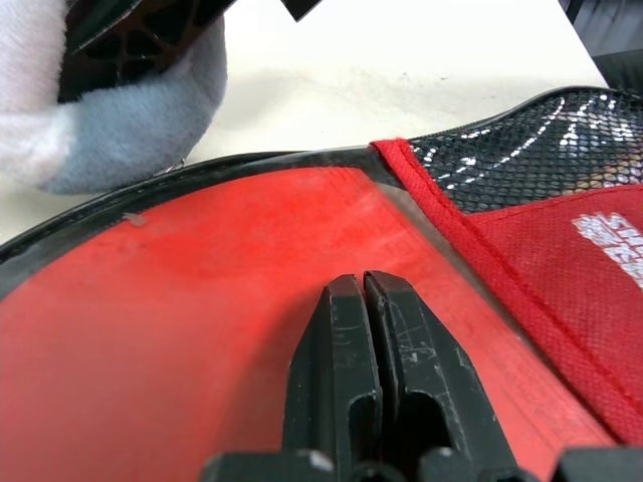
Is it the point at (9, 275) or the point at (421, 382) that's farther from the camera? Answer in a sentence. Answer: Ranking the point at (9, 275) and the point at (421, 382) by depth, the farther comes out as the point at (9, 275).
Say whether the point at (419, 95) sits closer to the lens than the point at (28, 125) does. Answer: Nope.
how much deeper in the frame is the point at (410, 130) than the point at (167, 198)
I need it in mm. Answer in a sentence. Answer: Seen from the camera, the point at (410, 130) lies further off than the point at (167, 198) by about 74 mm.
Find the depth of the point at (394, 322). I need it in mm. Answer in a sentence. Answer: The point at (394, 322) appears at a camera distance of 71 mm.
Tell me how far it is between the point at (419, 95) and the point at (410, 130). I need it in mm. Answer in a sentence. Answer: Going straight from the point at (419, 95) to the point at (410, 130) covers 34 mm.
Could you work out the distance between the point at (9, 275) and the point at (394, 322) in mm? Answer in a sentence. Answer: Measured in 3D, the distance from the point at (9, 275) to the point at (394, 322) is 103 mm.
